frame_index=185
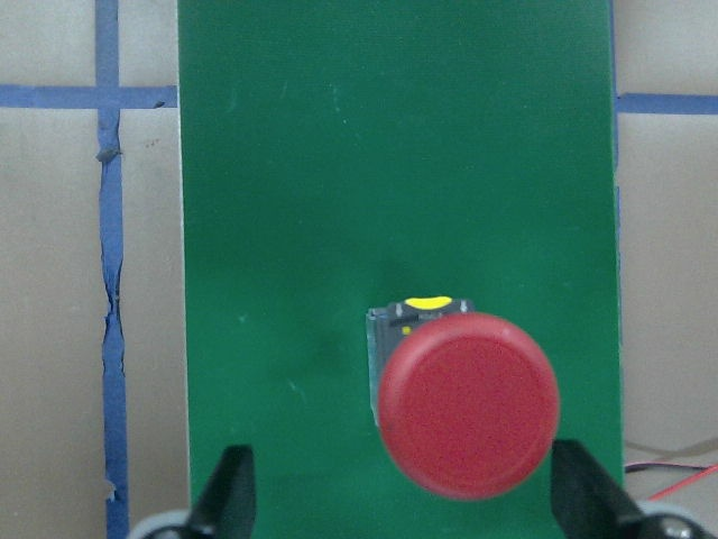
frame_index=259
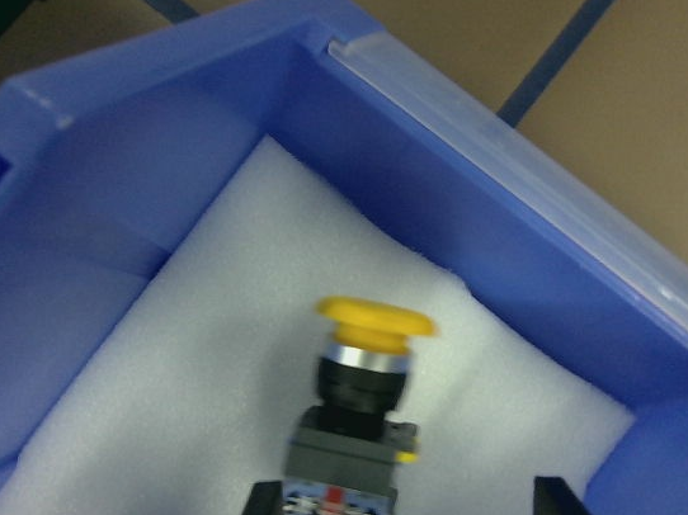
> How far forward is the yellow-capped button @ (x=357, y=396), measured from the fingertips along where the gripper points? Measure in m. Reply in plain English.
0.020m.
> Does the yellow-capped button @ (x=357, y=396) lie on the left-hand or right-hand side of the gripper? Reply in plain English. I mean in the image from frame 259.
It's left for the yellow-capped button @ (x=357, y=396).
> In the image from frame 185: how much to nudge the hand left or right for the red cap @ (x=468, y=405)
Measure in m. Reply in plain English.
0.016m right, approximately.
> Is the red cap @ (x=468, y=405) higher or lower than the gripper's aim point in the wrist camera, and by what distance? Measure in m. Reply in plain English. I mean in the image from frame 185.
Estimate: 0.025m up.
